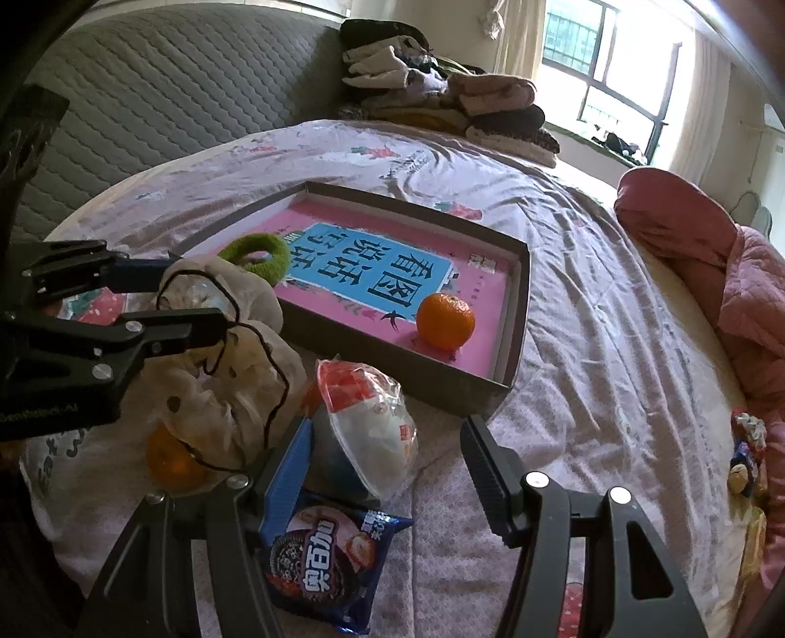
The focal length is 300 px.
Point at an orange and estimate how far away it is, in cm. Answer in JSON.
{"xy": [445, 317], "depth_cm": 19.2}
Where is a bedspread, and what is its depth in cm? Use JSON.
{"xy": [603, 406], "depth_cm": 19.0}
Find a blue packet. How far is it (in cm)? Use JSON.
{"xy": [323, 568], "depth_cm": 9.8}
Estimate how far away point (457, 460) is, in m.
0.16
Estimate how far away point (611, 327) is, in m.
0.27
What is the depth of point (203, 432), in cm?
11.8
